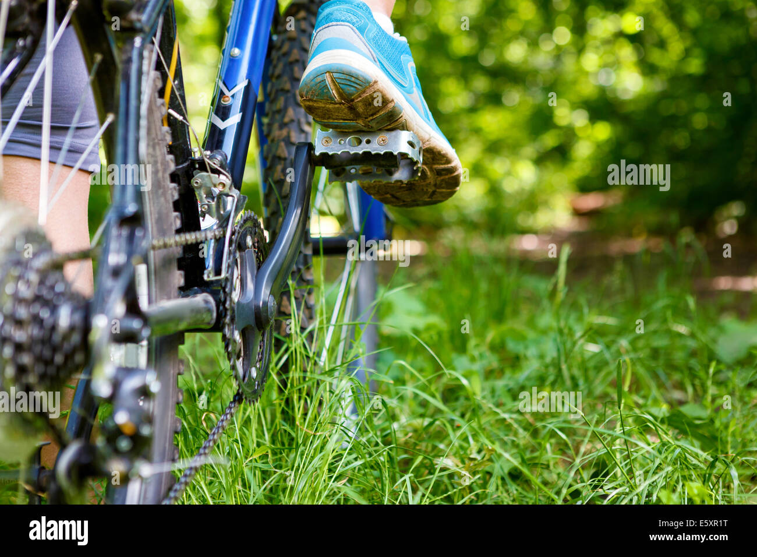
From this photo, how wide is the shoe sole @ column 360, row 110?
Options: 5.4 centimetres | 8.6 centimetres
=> 8.6 centimetres
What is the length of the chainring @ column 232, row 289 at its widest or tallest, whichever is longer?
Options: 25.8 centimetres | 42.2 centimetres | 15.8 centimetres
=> 15.8 centimetres
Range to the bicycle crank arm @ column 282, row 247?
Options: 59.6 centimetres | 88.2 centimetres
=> 88.2 centimetres
